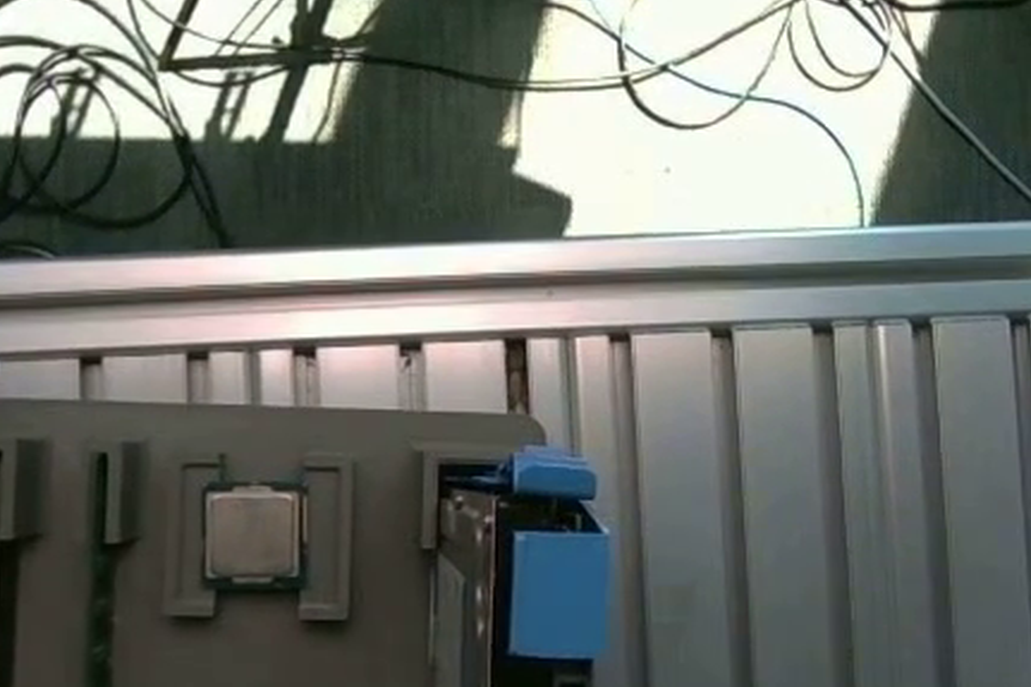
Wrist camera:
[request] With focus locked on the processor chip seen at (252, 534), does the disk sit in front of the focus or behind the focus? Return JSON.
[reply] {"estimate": "in front of the focus"}
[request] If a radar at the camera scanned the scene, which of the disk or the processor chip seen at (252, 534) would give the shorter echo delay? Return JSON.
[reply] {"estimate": "the disk"}
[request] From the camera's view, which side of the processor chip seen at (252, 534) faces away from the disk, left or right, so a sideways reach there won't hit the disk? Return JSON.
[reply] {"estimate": "left"}
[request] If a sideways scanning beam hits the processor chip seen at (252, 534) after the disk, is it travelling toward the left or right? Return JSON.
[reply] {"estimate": "left"}
